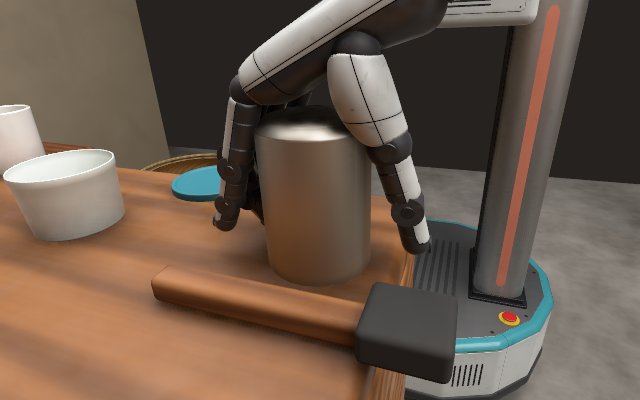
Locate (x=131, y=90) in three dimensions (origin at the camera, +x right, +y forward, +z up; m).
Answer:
(-1.188, 2.414, 0.690)

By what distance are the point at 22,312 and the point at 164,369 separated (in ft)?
0.46

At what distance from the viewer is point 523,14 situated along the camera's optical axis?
0.67m

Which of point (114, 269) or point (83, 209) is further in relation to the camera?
point (83, 209)

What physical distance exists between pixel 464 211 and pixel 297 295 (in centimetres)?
192.7

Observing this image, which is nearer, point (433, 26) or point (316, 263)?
point (433, 26)

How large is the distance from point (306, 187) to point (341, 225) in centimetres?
4.1

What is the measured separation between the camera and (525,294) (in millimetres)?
1026

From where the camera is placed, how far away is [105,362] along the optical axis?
24.2 centimetres

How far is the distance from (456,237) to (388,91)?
115.8cm

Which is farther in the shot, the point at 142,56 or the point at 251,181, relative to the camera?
the point at 142,56

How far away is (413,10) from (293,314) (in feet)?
0.65

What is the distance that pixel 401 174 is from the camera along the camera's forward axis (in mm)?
262

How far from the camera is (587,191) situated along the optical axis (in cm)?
217.8

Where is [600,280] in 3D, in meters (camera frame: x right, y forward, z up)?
(1.075, 1.467, -0.308)

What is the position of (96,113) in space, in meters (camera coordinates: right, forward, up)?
(-1.286, 2.203, 0.498)

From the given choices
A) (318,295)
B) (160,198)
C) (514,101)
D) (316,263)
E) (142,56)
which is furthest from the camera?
(142,56)

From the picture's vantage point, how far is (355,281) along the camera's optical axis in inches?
12.03

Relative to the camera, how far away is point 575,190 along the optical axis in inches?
86.47

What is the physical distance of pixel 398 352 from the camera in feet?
0.69

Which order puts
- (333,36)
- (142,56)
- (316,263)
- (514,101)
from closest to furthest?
(333,36) < (316,263) < (514,101) < (142,56)

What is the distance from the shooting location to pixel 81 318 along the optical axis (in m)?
0.28

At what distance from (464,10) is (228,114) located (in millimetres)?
605
